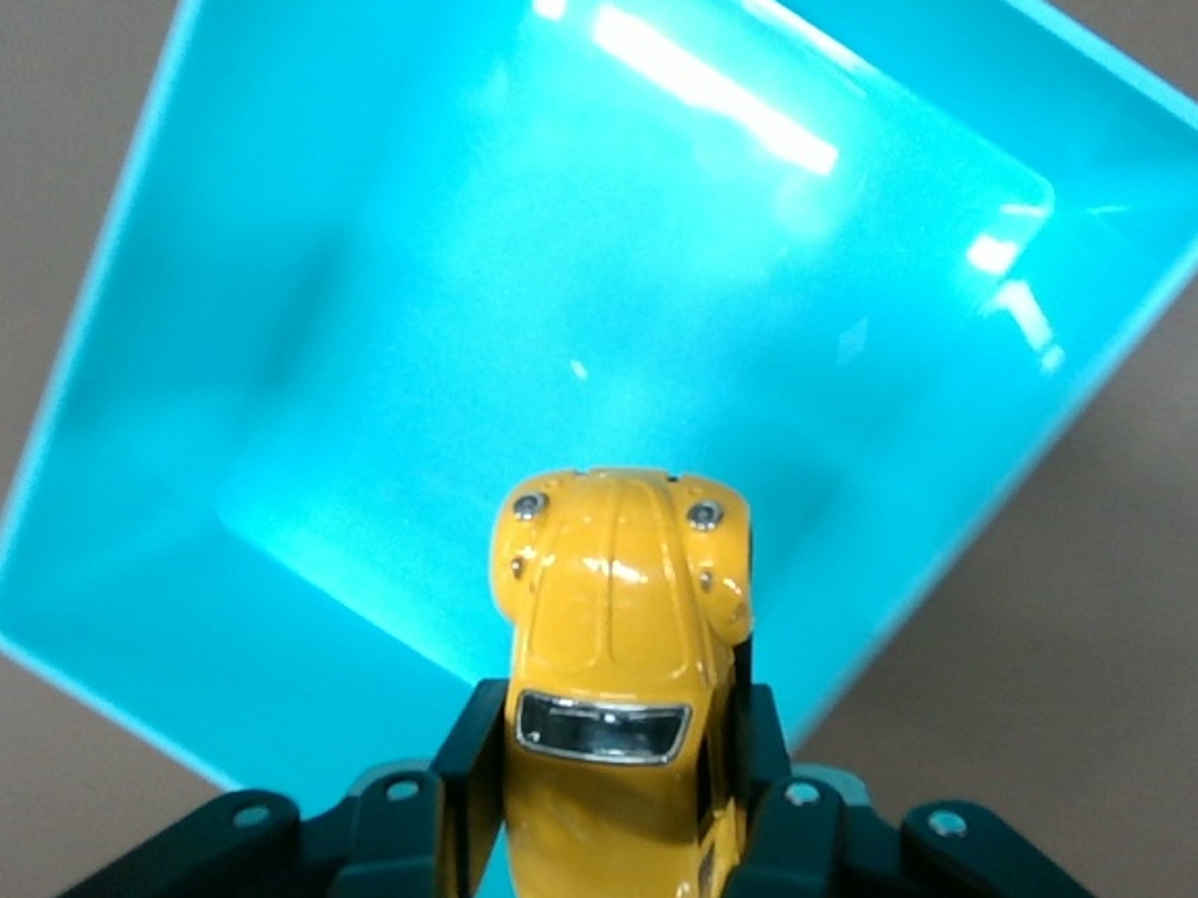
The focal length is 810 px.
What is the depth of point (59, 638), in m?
0.274
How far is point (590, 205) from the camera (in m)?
0.299
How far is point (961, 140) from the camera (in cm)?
27.4
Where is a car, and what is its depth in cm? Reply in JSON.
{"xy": [617, 565], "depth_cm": 14.2}
